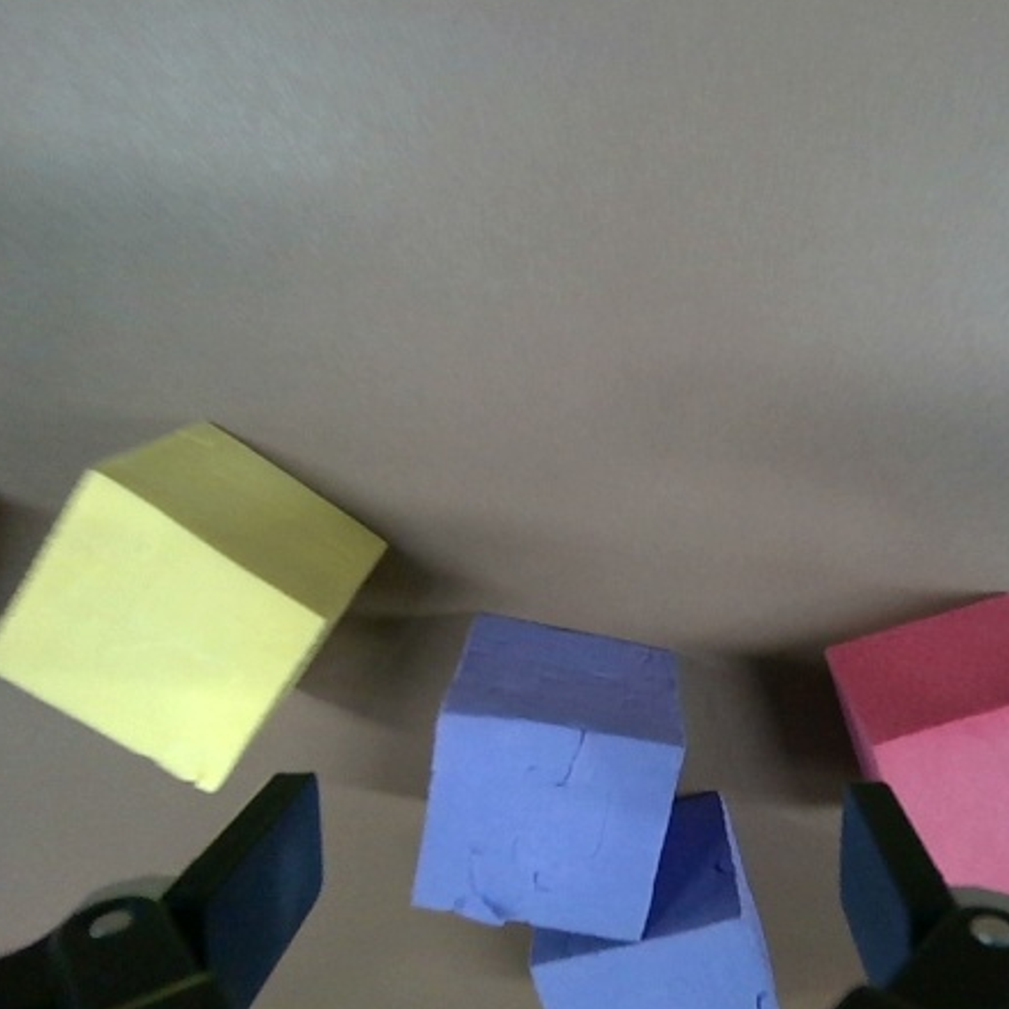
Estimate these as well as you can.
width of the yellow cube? The yellow cube: about 66 millimeters.
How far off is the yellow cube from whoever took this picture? Its depth is about 210 millimeters.
